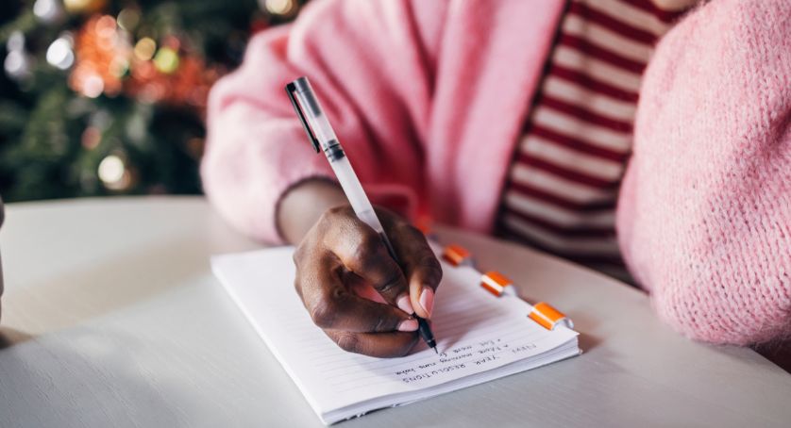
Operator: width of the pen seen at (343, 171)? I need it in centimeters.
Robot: 0.9 centimeters, roughly.
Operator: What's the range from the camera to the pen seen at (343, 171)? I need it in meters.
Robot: It's 0.457 meters away.
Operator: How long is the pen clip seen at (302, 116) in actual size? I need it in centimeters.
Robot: It's 3.8 centimeters long.
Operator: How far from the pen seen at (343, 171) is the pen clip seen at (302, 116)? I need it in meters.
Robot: It's about 0.036 meters.
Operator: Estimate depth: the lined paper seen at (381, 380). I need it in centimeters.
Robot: 41.4 centimeters.
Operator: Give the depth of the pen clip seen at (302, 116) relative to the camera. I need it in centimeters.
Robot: Approximately 46.1 centimeters.
